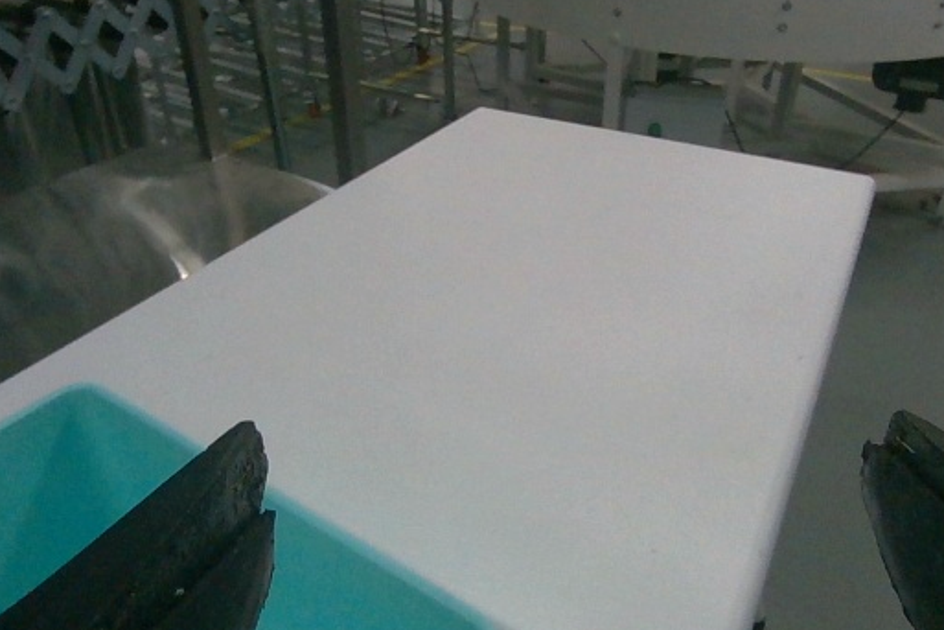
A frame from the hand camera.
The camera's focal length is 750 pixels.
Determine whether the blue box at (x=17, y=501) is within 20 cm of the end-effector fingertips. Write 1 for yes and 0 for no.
0
